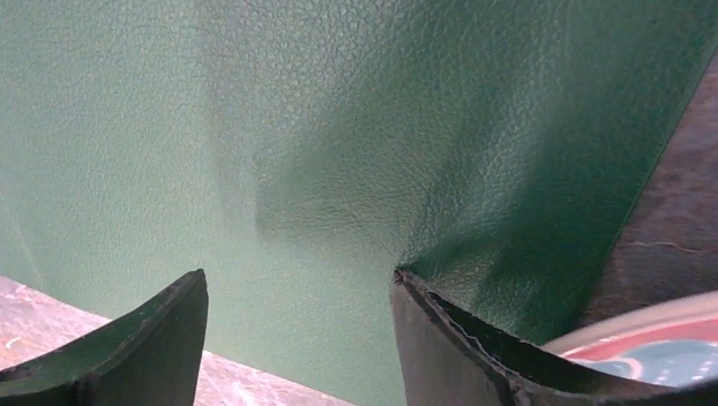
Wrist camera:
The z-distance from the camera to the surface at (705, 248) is 12 centimetres.
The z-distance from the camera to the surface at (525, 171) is 12 centimetres.
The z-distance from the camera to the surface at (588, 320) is 14 centimetres.
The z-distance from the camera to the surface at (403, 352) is 13 centimetres.
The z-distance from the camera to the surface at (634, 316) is 13 centimetres.
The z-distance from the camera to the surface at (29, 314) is 27 centimetres.
